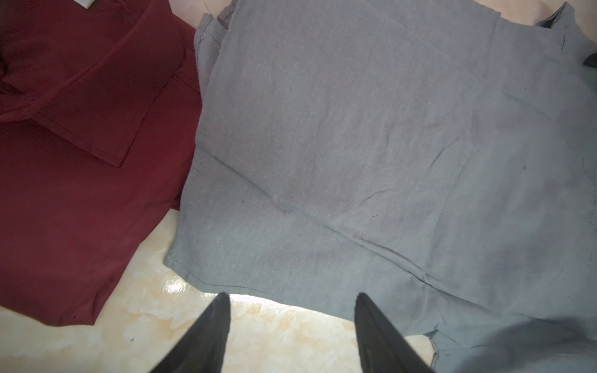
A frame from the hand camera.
camera to the maroon cloth near (100, 100) distance pls 15.4 centimetres from the camera.
how far forward along the gripper's axis is the grey cloth near (395, 167) relative to the finger tips 17.0 centimetres more.
how much up/down does the arm need to go, in the gripper's own frame, to face the maroon cloth near (100, 100) straight on That's 7.2 centimetres up, gripper frame.
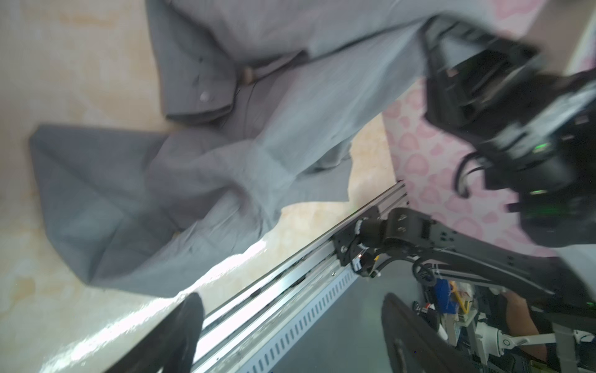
camera to the grey cloth near (208, 181) distance pls 20.2 centimetres from the camera.
